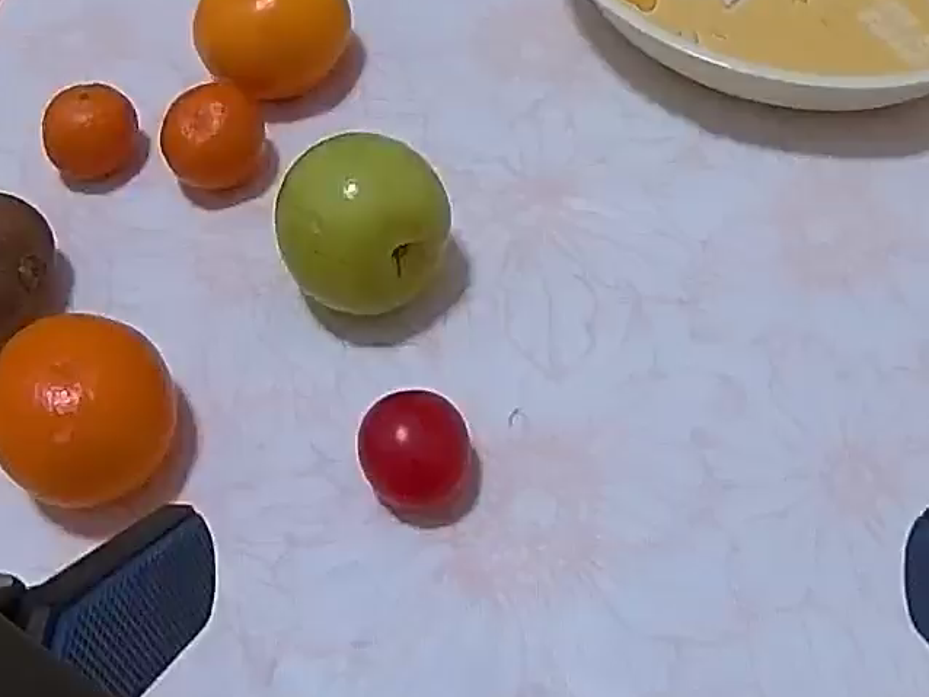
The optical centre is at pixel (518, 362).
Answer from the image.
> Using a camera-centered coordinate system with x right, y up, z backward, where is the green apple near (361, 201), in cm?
(-5.5, 1.7, -31.2)
